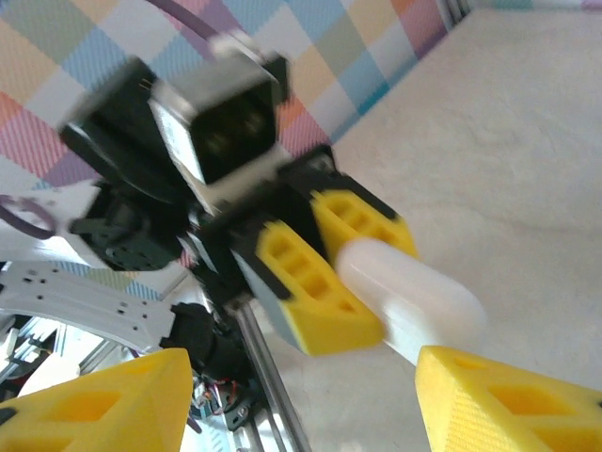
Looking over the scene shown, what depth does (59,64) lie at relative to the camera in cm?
57.0

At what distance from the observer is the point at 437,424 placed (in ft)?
0.26

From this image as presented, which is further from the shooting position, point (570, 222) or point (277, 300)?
point (570, 222)

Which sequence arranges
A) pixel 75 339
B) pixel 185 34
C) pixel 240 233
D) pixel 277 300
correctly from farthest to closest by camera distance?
pixel 75 339 > pixel 185 34 > pixel 240 233 > pixel 277 300

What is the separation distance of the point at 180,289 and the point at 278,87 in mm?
738

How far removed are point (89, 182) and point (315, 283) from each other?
24.9 centimetres

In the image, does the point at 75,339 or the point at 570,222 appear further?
the point at 75,339

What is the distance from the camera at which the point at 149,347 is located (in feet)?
1.52

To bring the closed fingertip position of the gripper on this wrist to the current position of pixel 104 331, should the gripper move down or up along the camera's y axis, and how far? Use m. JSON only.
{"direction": "down", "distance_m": 0.089}

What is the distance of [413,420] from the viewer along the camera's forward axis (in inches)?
15.29

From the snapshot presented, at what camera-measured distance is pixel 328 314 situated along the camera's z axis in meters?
0.14

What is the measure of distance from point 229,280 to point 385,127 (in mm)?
588

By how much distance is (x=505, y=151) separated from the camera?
0.51 meters

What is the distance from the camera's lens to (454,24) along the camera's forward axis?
0.80 m

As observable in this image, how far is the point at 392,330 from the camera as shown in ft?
0.42

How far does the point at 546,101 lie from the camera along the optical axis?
0.51 meters

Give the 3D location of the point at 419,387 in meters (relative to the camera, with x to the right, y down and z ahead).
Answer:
(0.031, 0.040, 0.092)

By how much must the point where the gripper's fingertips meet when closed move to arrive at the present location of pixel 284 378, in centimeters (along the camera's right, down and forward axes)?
(-1.8, 17.6, 42.4)

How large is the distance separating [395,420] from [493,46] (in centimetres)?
62.3

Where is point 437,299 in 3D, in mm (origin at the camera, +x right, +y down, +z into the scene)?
(43, 22, 112)

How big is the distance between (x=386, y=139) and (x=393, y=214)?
54.6 cm

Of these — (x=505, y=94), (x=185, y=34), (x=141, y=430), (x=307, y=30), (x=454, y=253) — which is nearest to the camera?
(x=141, y=430)

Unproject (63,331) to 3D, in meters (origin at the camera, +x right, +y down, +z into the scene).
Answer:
(-0.677, 0.303, 1.063)

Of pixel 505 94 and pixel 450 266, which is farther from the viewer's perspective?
pixel 505 94

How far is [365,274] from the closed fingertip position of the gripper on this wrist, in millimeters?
49

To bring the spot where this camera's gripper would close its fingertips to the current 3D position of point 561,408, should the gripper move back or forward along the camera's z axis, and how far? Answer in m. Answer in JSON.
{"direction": "back", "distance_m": 0.030}

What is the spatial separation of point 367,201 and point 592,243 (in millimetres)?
347
